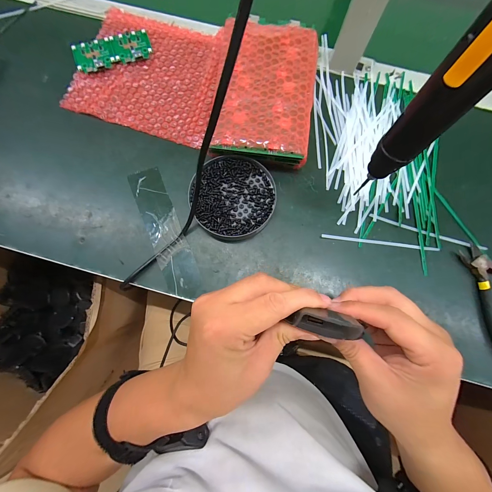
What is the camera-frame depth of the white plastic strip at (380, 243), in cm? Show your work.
Edges: (320, 236), (439, 250)
Real size parallel to the image plane ≈ 16.0 cm
Size in pixels = √((439 − 320)² + (250 − 236)²) = 120 px
Focal length ≈ 240 px
Depth = focal length × real size ÷ size in pixels = 240 × 16.0 ÷ 120 = 32.0 cm
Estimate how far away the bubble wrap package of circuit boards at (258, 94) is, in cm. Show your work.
Edges: (292, 25), (261, 148)
Real size parallel to the image plane ≈ 18.0 cm
Size in pixels = √((292 − 261)² + (148 − 25)²) = 127 px
Depth = focal length × real size ÷ size in pixels = 240 × 18.0 ÷ 127 = 34.0 cm
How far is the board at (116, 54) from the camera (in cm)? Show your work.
Edges: (74, 60), (150, 42)
Real size parallel to the image plane ≈ 12.3 cm
Size in pixels = √((150 − 74)² + (60 − 42)²) = 78 px
Depth = focal length × real size ÷ size in pixels = 240 × 12.3 ÷ 78 = 37.8 cm
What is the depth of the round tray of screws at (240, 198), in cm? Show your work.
Edges: (235, 155), (235, 240)
Real size parallel to the image plane ≈ 11.5 cm
Size in pixels = 240 − 155 = 85 px
Depth = focal length × real size ÷ size in pixels = 240 × 11.5 ÷ 85 = 32.5 cm
